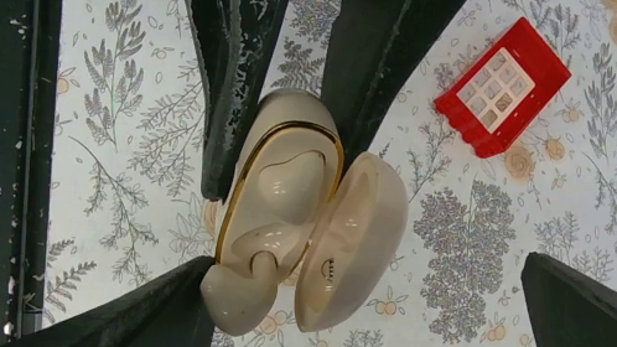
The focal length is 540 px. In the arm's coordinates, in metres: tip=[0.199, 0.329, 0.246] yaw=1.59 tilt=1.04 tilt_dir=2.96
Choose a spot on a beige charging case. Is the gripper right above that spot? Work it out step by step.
Beige charging case: at (309, 216)
Spot straight below the gripper: (371, 266)
Error right in the picture ≈ -0.022 m
Error up in the picture ≈ 0.011 m
Picture right, in the arm's axes = (cos(yaw), sin(yaw)) = (cos(1.59), sin(1.59)) = (-0.019, 1.000)
Picture up, in the arm's axes = (-sin(yaw), cos(yaw)) = (-1.000, -0.019)
Move = error right × picture right + error up × picture up = -0.022 × (-0.019, 1.000) + 0.011 × (-1.000, -0.019) = (-0.011, -0.022) m
Target = tip + move = (0.199, 0.329) + (-0.011, -0.022) = (0.188, 0.307) m
Distance to move = √((-0.011)² + (-0.022)²) = 0.025 m
Lined up (within 0.02 m)? 0.025 ≥ 0.02, so no
